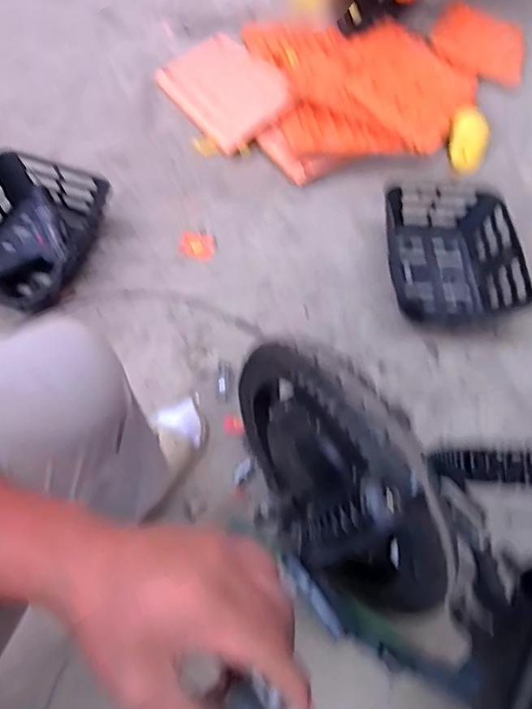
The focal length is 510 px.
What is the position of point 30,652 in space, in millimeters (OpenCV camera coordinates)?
(-322, 406, 716)

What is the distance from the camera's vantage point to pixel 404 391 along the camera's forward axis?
0.970 m

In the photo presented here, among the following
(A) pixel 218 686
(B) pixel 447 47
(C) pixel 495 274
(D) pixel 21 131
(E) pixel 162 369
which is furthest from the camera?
(B) pixel 447 47

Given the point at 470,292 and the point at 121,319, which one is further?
the point at 470,292

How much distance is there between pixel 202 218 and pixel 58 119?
0.451 metres

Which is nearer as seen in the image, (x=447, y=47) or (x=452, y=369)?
(x=452, y=369)

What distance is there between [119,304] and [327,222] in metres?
0.482

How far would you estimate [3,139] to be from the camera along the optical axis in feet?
3.729

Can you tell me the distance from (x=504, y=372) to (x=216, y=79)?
934 millimetres

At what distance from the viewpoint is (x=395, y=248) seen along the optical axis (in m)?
1.103

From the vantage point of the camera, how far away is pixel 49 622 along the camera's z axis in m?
0.722

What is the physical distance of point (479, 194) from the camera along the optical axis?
107.6 cm

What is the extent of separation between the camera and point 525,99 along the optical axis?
1323 millimetres

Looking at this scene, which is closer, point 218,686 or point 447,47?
point 218,686

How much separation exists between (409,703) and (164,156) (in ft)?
3.520

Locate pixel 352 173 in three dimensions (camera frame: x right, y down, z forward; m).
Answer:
(0.191, -0.404, 1.128)

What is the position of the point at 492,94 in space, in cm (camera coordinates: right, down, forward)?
(58.5, -67.3, 131.0)

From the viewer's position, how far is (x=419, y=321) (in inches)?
41.13

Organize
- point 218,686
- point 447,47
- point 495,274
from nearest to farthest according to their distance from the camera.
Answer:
1. point 218,686
2. point 495,274
3. point 447,47

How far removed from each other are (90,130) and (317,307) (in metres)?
0.689

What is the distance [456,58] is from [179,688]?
1568 mm

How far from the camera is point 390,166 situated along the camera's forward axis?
3.712ft

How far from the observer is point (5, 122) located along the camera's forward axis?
1.142 m
